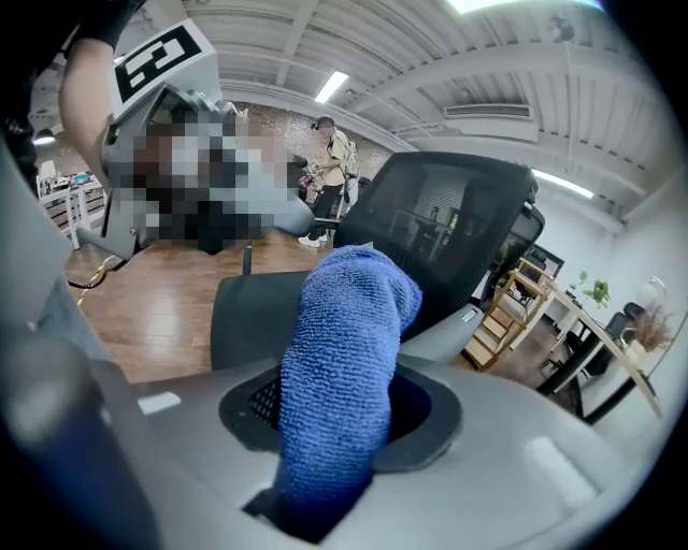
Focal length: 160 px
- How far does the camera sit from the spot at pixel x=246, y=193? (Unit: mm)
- Approximately 81 mm.
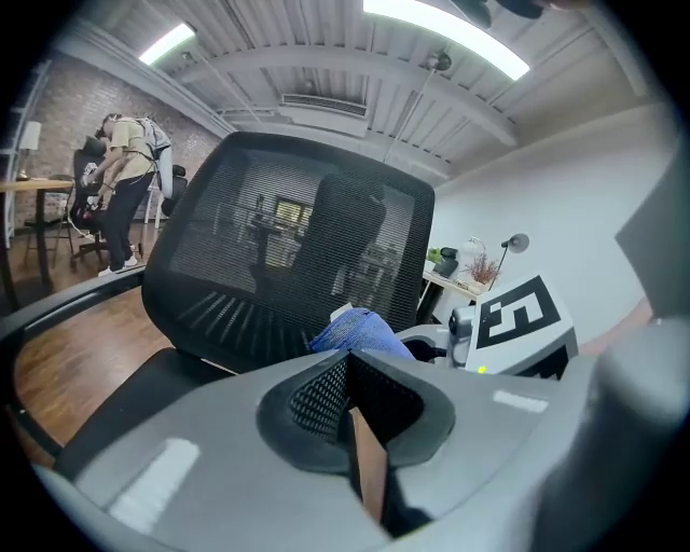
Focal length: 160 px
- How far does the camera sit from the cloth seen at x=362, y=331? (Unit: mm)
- Approximately 146 mm.
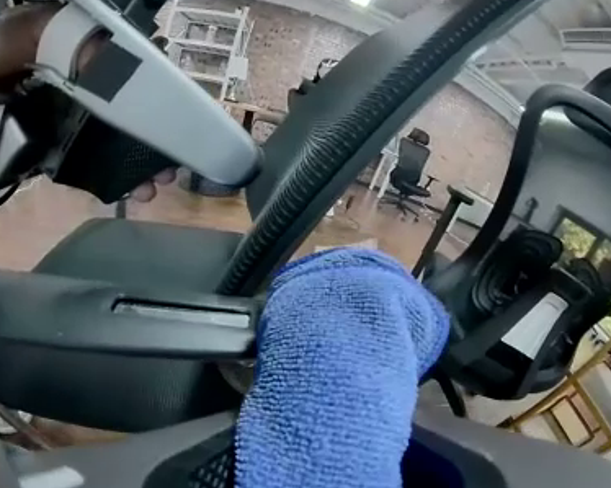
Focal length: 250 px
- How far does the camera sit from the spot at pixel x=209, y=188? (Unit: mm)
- Approximately 2164 mm.
